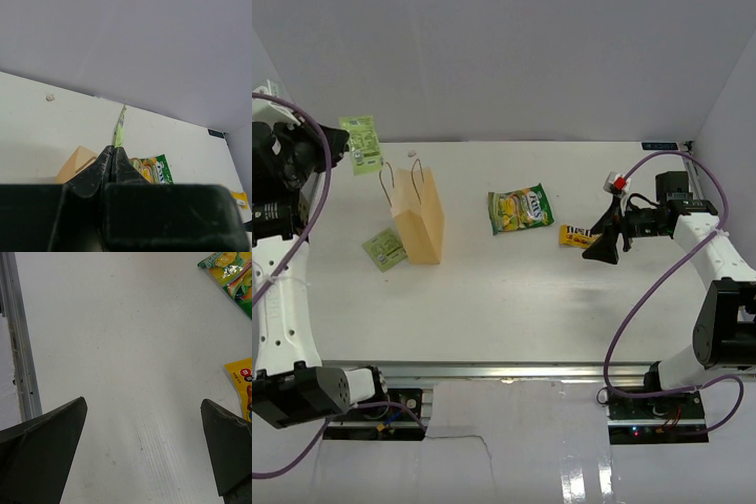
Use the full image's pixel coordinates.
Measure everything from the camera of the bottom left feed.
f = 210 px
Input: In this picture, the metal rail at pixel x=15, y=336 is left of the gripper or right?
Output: Easy: left.
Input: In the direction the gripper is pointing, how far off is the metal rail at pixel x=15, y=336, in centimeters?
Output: 25.6 centimeters or so.
